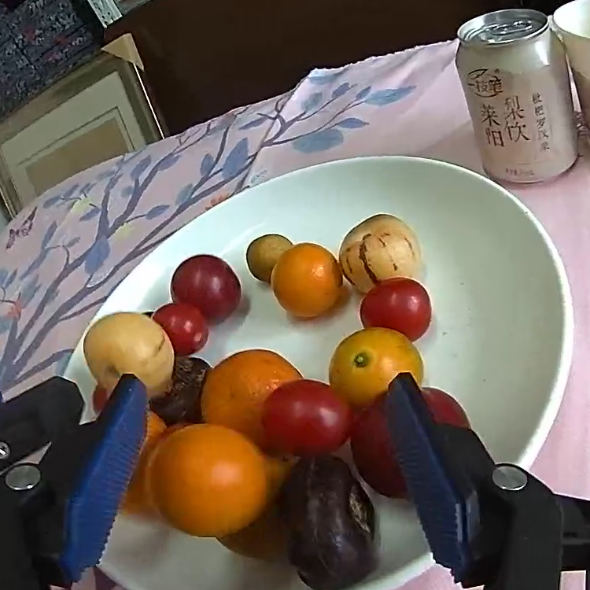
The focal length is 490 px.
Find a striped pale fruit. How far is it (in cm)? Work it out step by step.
Location: (379, 253)
Endpoints: (340, 262), (418, 242)
Size in pixels = √((418 - 340)² + (262 - 242)²) = 81 px
True size ≈ 3.7 cm
Distance = focal length · true size / size in pixels = 490 · 3.7 / 81 = 22.4 cm
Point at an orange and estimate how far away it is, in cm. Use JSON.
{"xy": [208, 480], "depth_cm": 12.9}
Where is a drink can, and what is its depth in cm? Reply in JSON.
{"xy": [518, 98], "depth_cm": 21.5}
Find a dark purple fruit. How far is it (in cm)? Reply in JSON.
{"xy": [333, 523], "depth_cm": 12.3}
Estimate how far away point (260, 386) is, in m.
0.18
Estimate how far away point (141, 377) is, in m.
0.20
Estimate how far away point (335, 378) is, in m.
0.17
